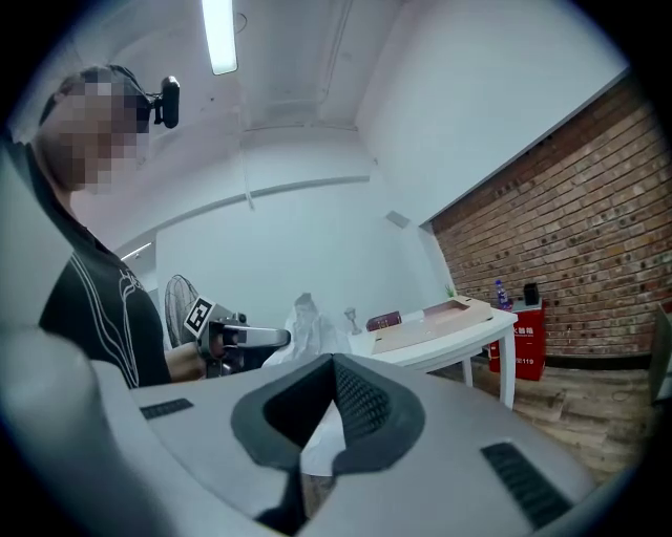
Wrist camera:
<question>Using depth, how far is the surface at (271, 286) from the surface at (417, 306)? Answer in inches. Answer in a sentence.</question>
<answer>In the real scene, the surface at (271, 286) and the surface at (417, 306) are separated by 50.6 in, point to point.</answer>
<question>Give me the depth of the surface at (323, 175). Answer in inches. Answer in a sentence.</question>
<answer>The surface at (323, 175) lies at roughly 54.9 in from the camera.</answer>
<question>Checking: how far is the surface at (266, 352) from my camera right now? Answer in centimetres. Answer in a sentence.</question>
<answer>The z-distance from the camera to the surface at (266, 352) is 22.1 cm.</answer>
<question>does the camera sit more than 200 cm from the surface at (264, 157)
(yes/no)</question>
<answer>no</answer>
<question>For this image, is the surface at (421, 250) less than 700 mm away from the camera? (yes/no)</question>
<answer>no</answer>
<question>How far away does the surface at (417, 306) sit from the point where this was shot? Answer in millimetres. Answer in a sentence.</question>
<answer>Along the camera's viewing axis, the surface at (417, 306) is 1373 mm out.</answer>
